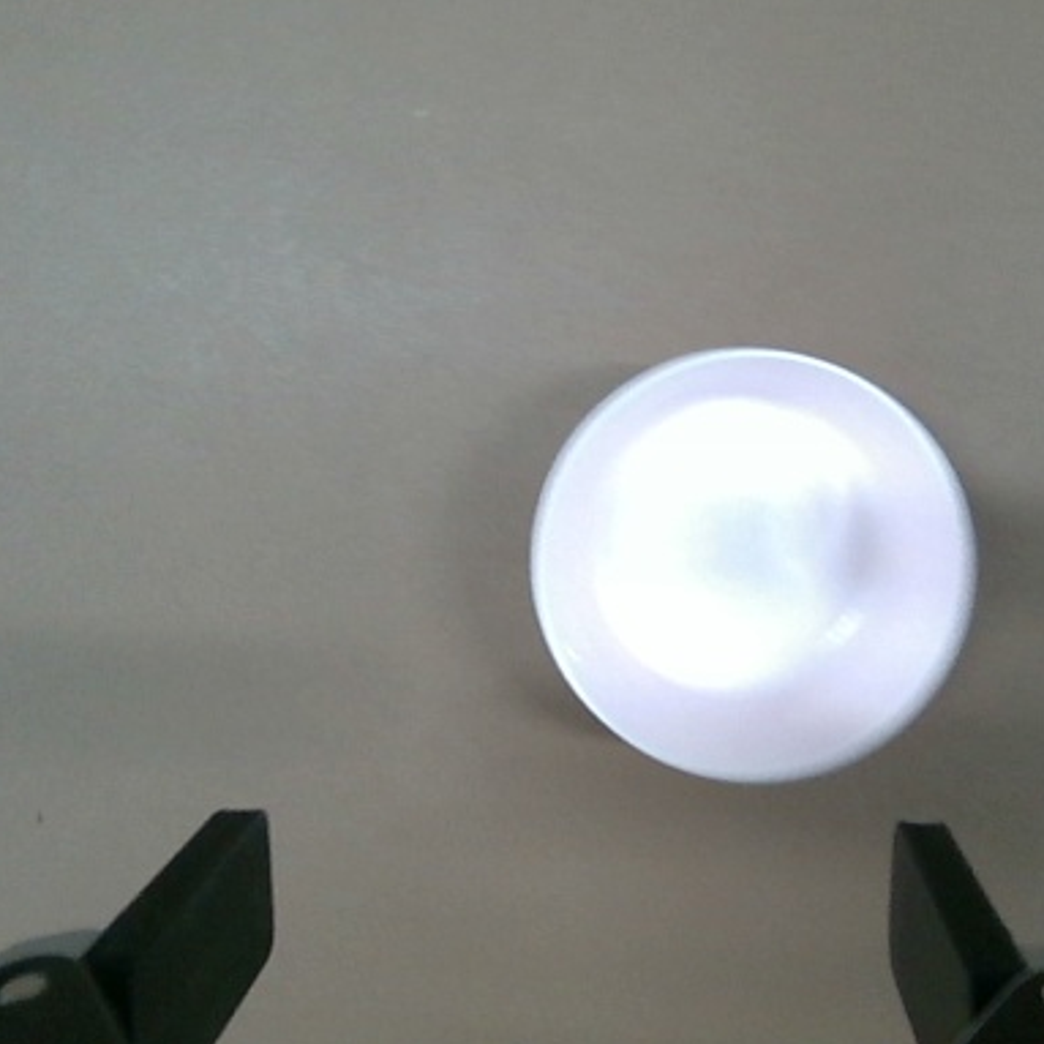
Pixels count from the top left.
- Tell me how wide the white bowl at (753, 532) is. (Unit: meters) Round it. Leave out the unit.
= 0.12
